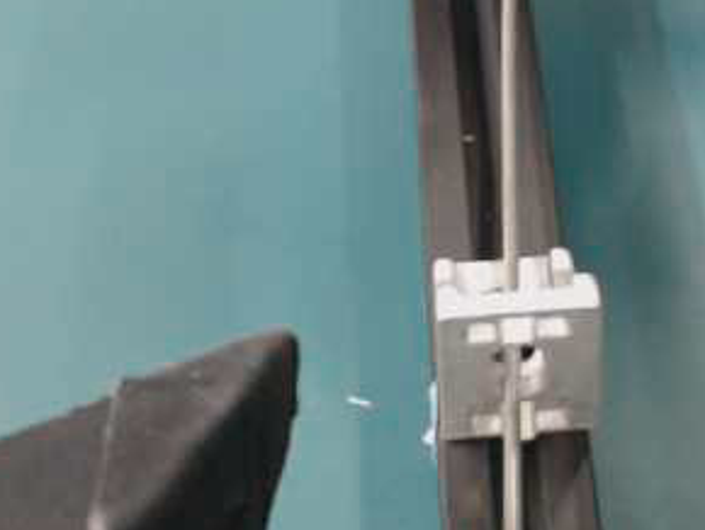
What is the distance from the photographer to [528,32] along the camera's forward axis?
253mm

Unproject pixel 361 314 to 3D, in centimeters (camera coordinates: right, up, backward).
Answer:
(0.1, -0.8, -26.3)

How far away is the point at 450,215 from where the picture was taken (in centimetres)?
22.6

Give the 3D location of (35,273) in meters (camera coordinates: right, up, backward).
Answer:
(-0.055, -0.002, -0.276)

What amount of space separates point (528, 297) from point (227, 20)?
14.9 centimetres

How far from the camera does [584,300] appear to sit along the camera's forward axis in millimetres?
180

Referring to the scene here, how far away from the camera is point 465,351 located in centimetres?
18.5

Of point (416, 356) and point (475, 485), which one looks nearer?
point (475, 485)

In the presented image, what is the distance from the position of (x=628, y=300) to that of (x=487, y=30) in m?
0.050

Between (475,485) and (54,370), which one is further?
(54,370)

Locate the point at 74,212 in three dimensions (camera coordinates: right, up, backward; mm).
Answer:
(-50, 9, -285)

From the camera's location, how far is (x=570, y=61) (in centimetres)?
29.7

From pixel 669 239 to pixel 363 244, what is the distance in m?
0.052

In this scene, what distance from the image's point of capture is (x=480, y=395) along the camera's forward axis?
0.193 metres

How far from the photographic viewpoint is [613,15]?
0.304 metres

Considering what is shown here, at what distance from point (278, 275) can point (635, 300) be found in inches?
2.38

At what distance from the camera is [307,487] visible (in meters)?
0.243

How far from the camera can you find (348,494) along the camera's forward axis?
24.1cm
